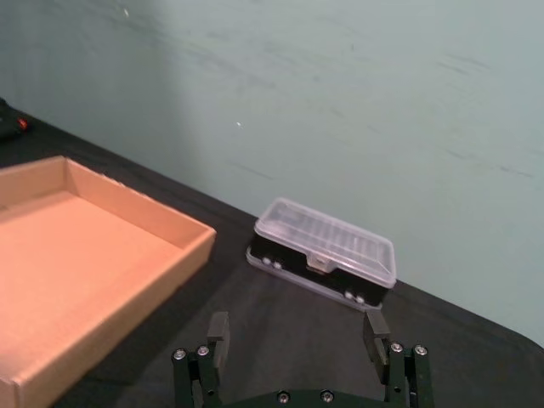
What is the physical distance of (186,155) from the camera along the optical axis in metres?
0.796

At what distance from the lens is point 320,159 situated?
686 millimetres

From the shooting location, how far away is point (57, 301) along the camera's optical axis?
0.258 meters

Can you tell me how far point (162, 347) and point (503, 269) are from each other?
25.54 inches

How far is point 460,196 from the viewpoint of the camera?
0.616m

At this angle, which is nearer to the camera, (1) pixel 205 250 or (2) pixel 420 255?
(1) pixel 205 250

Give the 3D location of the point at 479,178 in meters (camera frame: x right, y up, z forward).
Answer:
(0.372, 0.046, 0.594)

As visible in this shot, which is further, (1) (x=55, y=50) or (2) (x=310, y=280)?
(1) (x=55, y=50)

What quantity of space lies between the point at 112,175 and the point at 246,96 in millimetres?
347

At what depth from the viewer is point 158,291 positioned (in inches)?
10.65

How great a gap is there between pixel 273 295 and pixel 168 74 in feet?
1.956

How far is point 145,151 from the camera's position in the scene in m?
0.832

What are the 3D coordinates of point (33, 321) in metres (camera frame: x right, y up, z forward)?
(-0.171, -0.084, 0.238)

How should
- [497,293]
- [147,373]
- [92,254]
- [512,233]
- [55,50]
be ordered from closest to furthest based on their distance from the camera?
[147,373], [92,254], [512,233], [497,293], [55,50]

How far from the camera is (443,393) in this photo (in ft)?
0.997

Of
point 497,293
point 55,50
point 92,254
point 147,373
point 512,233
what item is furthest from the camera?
point 55,50

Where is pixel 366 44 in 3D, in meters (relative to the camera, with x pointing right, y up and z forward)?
(0.168, 0.283, 0.586)

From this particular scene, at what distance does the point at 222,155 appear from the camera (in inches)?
29.98

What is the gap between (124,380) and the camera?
22.2 cm

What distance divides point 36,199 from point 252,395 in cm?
30.2

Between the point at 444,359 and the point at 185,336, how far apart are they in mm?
266

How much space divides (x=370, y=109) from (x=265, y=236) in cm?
38.9

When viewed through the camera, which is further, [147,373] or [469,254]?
[469,254]
